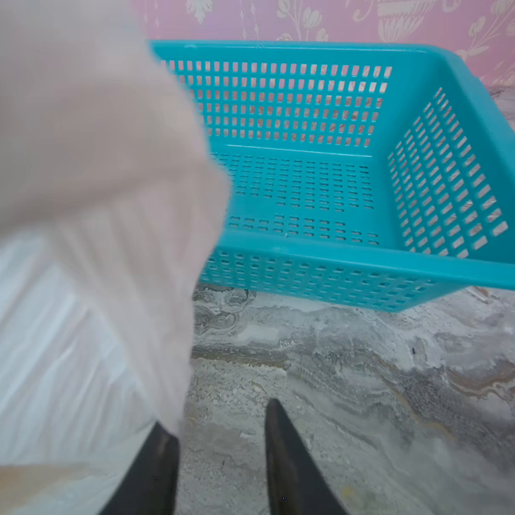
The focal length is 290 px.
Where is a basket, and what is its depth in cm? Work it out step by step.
Location: (391, 204)
Edge pixels: (363, 307), (367, 44)
Span in the image = sqrt((367 - 363)^2 + (307 - 44)^2) = 263 px
Actual span ≈ 25.1 cm
Depth = focal length * actual span / span in the image = 290 * 25.1 / 263 = 27.7 cm
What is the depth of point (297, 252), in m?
0.15
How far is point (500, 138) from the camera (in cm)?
19.8
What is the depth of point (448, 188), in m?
0.23
